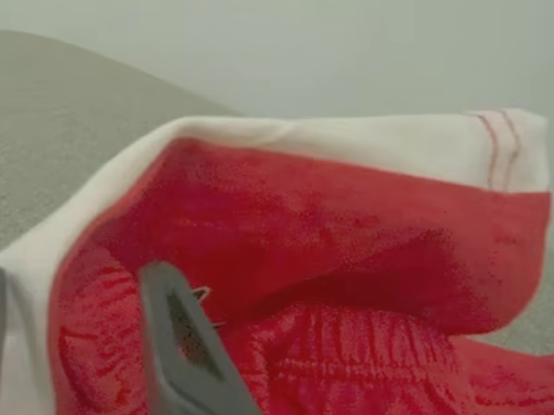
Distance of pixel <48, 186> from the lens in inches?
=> Approx. 12.7 inches
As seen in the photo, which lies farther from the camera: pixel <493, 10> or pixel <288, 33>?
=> Pixel <288, 33>
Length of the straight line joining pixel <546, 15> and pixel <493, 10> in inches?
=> Approx. 1.4 inches
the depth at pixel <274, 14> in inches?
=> Approx. 24.6 inches
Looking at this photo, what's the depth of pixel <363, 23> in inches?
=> Approx. 23.1 inches
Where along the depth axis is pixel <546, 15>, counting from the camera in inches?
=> Approx. 20.4 inches
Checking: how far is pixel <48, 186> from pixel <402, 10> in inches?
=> Approx. 13.7 inches
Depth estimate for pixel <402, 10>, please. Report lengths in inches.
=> Approx. 22.3 inches
